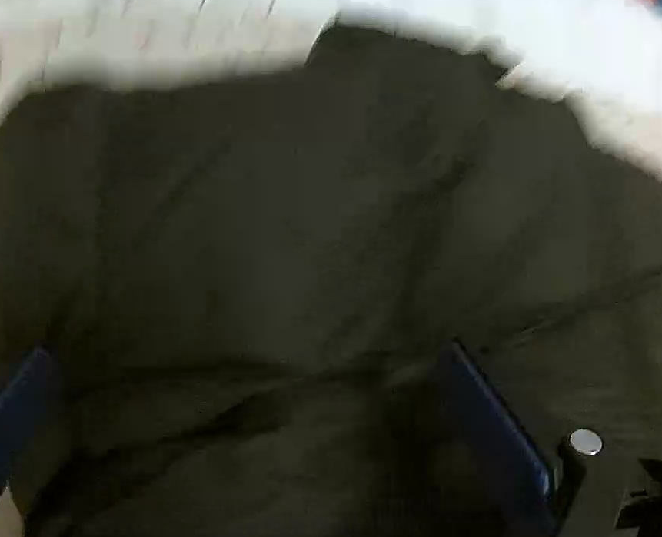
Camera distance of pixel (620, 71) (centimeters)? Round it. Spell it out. forty-nine centimetres
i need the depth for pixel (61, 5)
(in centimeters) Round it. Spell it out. twenty-four centimetres
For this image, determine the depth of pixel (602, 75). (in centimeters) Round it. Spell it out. forty-seven centimetres
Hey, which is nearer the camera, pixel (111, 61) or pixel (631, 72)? pixel (111, 61)
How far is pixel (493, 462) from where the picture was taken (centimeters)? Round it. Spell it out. nine centimetres
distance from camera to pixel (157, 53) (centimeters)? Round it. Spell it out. twenty-five centimetres
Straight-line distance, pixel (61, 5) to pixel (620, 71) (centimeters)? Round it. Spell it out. sixty-two centimetres
